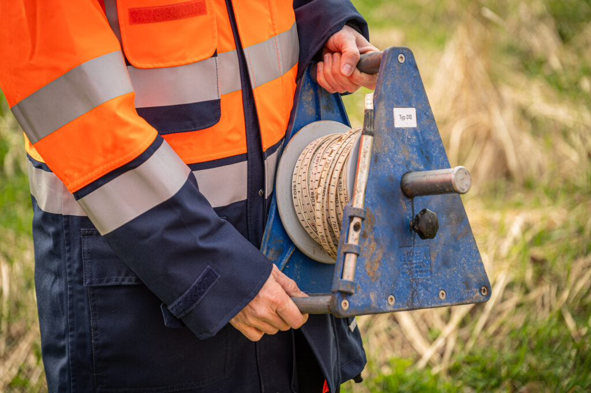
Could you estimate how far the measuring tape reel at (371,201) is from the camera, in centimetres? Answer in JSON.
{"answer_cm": 101.2}

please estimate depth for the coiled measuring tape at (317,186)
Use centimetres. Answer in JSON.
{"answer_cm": 113.6}

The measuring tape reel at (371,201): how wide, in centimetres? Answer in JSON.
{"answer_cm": 25.7}

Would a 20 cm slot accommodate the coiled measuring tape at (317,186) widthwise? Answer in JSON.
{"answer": true}

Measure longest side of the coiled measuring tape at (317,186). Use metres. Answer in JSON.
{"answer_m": 0.186}

